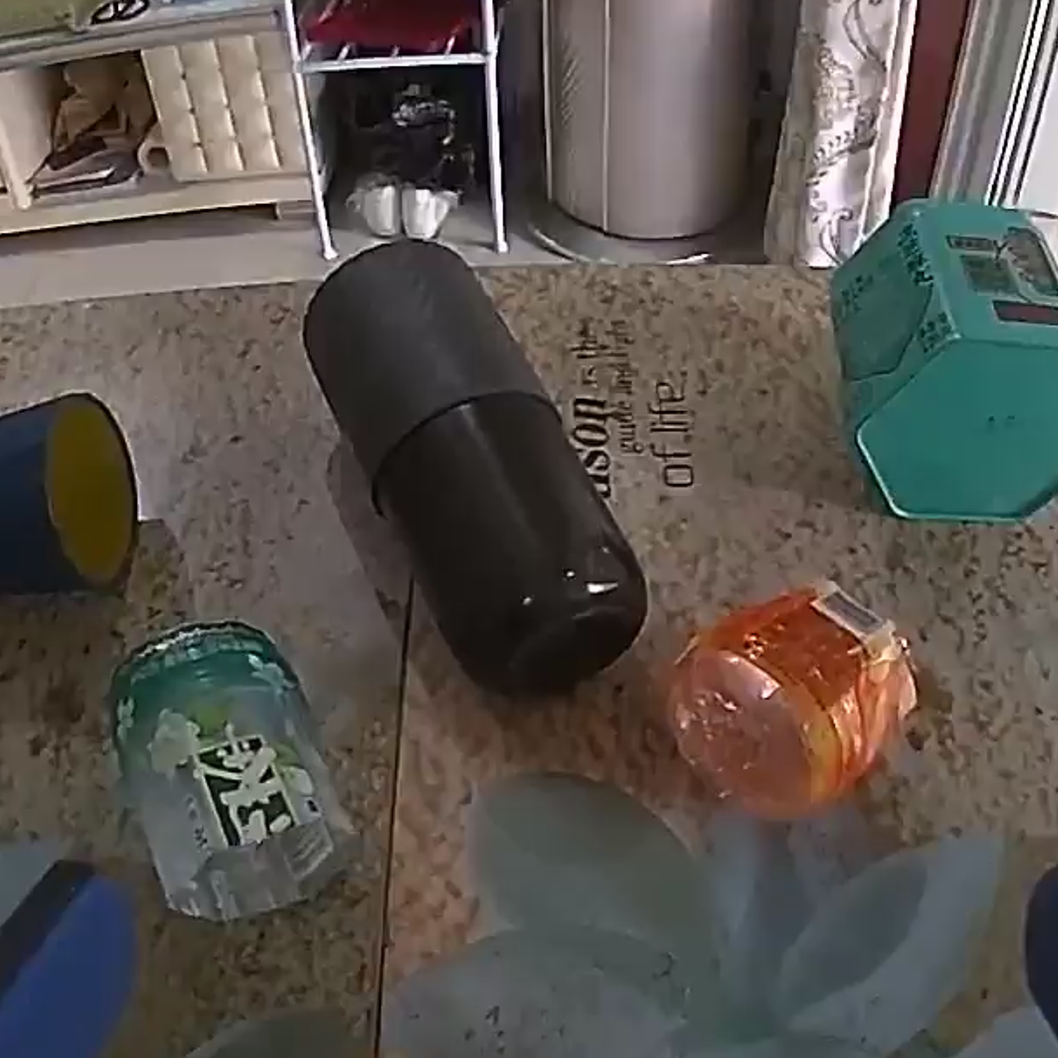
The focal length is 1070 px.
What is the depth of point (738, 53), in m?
1.548
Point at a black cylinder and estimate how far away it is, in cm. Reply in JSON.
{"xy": [522, 566], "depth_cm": 33.3}
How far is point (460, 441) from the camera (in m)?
0.354
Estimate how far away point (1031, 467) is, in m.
0.396
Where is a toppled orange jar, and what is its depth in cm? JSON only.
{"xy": [783, 700], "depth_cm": 30.0}
